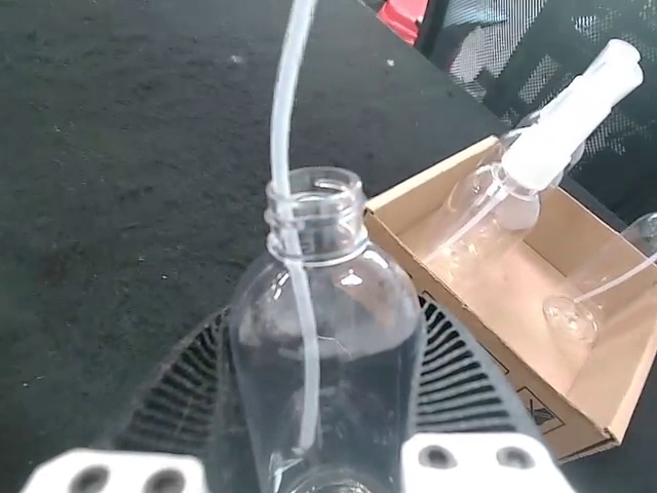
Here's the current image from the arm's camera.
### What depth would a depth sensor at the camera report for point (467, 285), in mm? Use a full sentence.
The camera sees point (467, 285) at a depth of 308mm.

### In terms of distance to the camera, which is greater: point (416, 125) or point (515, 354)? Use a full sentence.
Of point (416, 125) and point (515, 354), the one sitting further away is point (416, 125).

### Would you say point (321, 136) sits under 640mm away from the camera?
Yes.

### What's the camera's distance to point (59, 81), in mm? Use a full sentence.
The camera is separated from point (59, 81) by 307mm.

